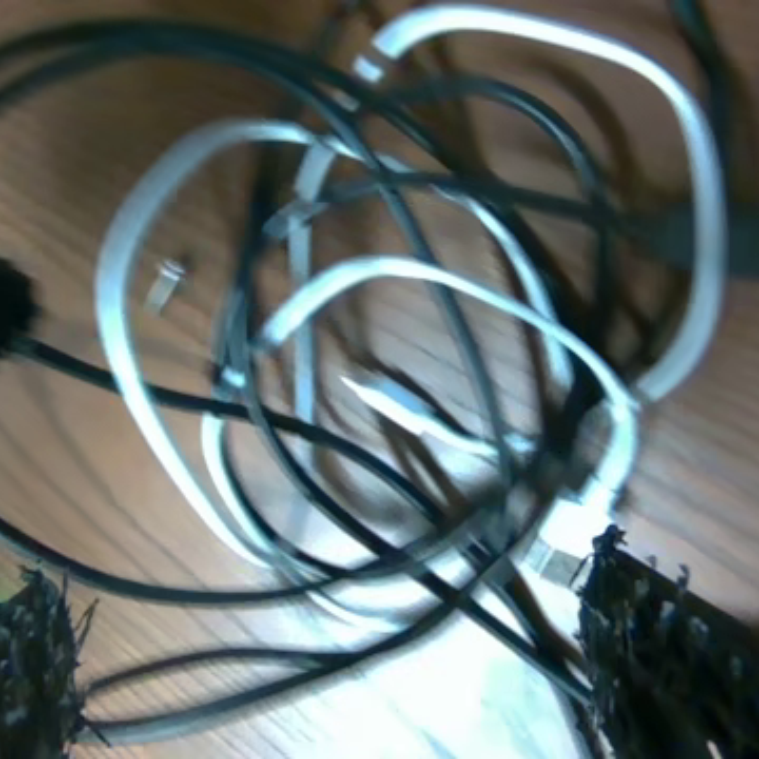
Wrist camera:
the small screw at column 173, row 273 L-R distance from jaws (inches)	2 to the left
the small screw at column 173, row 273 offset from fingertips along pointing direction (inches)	6
